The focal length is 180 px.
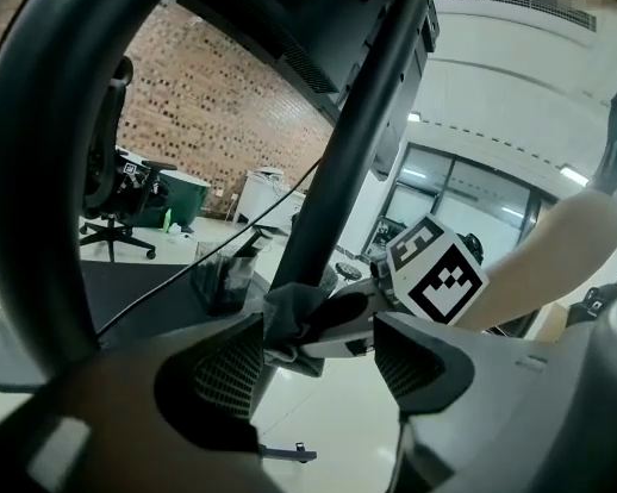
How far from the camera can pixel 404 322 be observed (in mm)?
72

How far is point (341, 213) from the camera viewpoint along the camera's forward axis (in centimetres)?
17.2

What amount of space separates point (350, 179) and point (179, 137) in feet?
8.091

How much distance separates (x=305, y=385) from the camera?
0.835 m

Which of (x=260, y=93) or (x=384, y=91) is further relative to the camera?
(x=260, y=93)

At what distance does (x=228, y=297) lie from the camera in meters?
0.282

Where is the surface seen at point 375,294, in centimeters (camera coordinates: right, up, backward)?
(6.5, -4.8, -16.8)

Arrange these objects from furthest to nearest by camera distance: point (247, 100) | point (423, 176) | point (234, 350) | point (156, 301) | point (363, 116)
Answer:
point (423, 176), point (247, 100), point (156, 301), point (363, 116), point (234, 350)

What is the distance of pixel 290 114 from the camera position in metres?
2.487

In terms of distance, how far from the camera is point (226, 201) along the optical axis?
8.319 ft

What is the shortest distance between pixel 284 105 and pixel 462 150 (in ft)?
10.756

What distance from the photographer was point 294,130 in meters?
2.717

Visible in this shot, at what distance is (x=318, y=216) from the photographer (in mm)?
171

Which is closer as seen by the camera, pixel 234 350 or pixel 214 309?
pixel 234 350

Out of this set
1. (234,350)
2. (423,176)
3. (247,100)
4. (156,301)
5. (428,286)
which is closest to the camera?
(234,350)

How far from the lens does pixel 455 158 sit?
2605 mm

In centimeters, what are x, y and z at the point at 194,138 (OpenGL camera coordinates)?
(-141.3, 127.8, -177.8)

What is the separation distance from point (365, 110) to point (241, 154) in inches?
105.99

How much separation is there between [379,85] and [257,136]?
2.788m

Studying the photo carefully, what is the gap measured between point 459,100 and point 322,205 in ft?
10.434

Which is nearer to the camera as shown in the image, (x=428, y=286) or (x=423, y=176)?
(x=428, y=286)

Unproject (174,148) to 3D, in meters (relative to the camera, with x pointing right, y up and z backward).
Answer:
(-1.601, 1.113, -1.673)

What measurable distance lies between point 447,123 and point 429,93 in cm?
77.7
